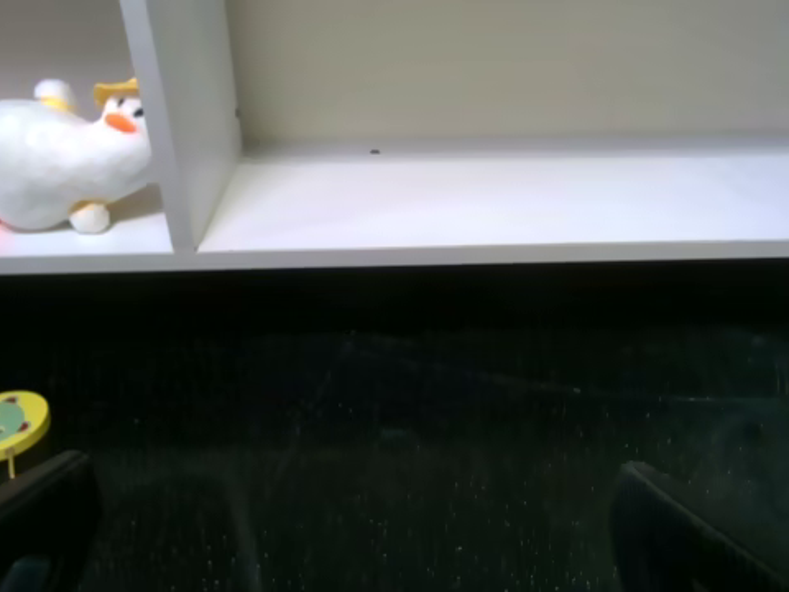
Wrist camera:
Prompt: If this image were projected onto a see-through screen, is the wooden rattle drum at x=0, y=425 on the left or right for viewers behind the screen? Answer in JSON.
Response: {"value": "right"}

Prompt: If this photo were mirrored horizontally, on which side of the wooden rattle drum at x=0, y=425 would the gripper appear, right or left? Answer in JSON.
Response: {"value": "left"}

